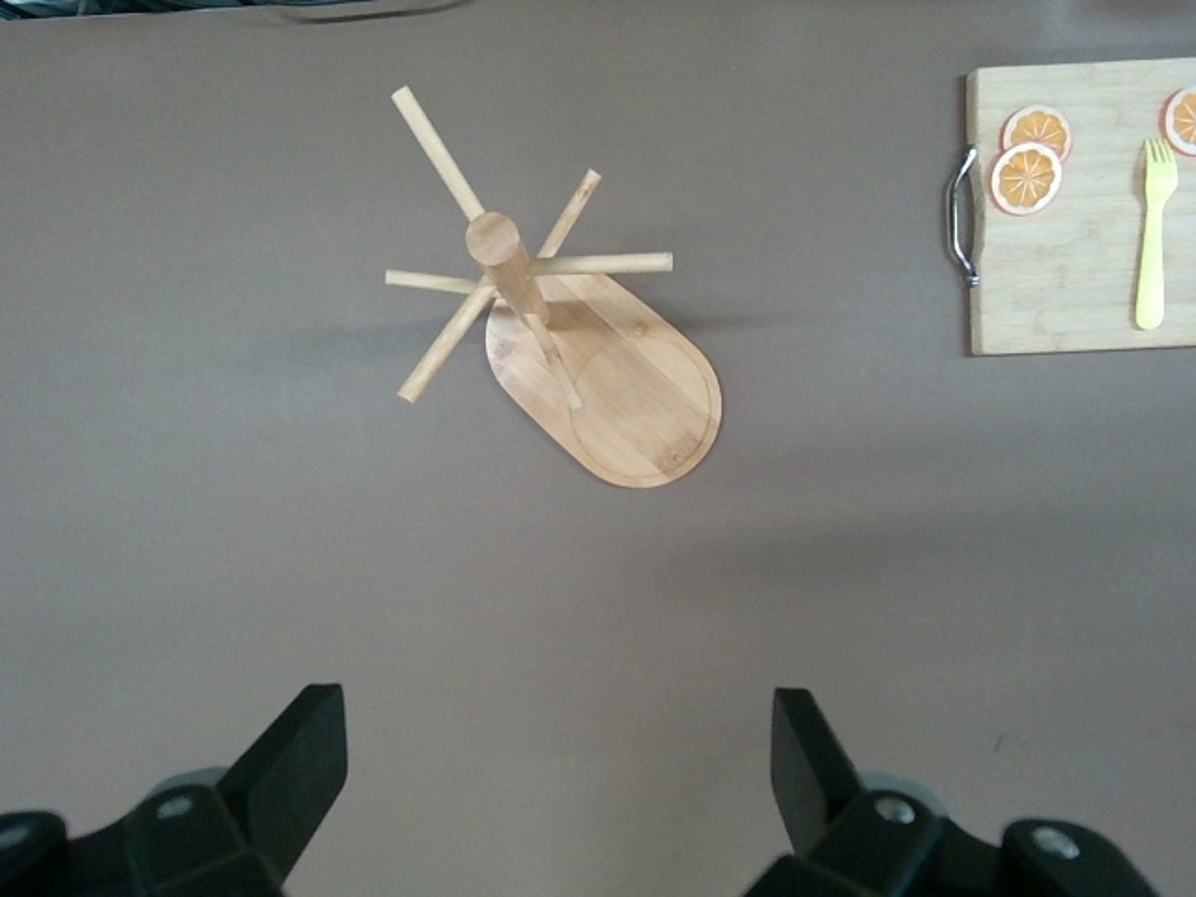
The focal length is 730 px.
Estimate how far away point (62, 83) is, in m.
0.59
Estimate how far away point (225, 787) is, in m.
0.12
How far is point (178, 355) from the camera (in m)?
0.61
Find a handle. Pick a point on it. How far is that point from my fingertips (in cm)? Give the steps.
Where the fingertips would meet: pixel (558, 730), depth ~ 16.4 cm
Handle: pixel (1148, 309), depth ~ 61.1 cm
Forward = object depth - fingertip depth = 61.1 - 16.4 = 44.7 cm
Right of the fingertips ~ 47.4 cm
Down from the fingertips ~ -18.8 cm
Total distance = sqrt(forward**2 + right**2 + down**2) = sqrt(44.7**2 + 47.4**2 + (-18.8)**2) = 67.8 cm
